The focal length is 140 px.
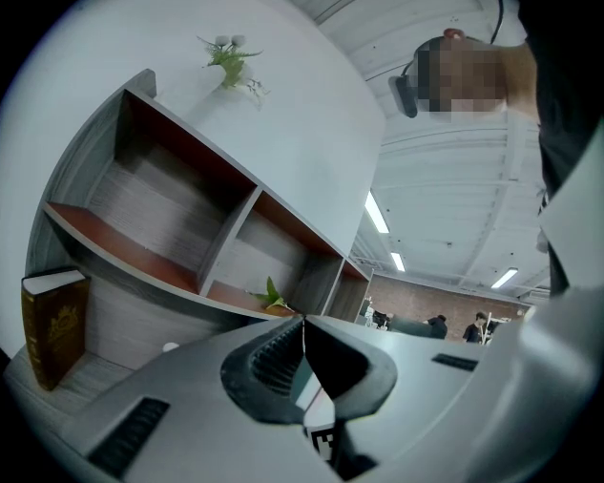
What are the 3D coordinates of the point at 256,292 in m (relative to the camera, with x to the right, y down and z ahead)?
(-0.132, 0.147, 0.390)

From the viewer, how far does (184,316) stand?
265mm

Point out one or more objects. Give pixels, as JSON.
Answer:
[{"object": "small green plant", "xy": [230, 59]}]

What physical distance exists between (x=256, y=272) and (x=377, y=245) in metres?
3.94

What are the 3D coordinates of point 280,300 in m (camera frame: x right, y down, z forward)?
(-0.057, 0.152, 0.353)

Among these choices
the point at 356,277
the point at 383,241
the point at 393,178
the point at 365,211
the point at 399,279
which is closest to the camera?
the point at 356,277

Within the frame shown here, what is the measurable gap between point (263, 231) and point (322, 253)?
0.671 ft

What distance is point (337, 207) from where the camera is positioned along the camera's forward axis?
1.998 ft

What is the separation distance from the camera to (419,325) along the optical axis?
1492 millimetres

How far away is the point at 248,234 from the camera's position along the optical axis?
36.4cm

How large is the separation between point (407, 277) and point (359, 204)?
480.7 centimetres

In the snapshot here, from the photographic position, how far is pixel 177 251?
25.7 centimetres

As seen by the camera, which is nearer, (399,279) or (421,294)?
(421,294)

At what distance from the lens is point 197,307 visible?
285 millimetres

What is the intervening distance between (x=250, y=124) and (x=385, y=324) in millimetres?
2794

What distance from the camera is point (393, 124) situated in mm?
1145

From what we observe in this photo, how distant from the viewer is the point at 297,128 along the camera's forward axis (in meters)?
0.44

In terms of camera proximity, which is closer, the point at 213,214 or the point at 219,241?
the point at 219,241
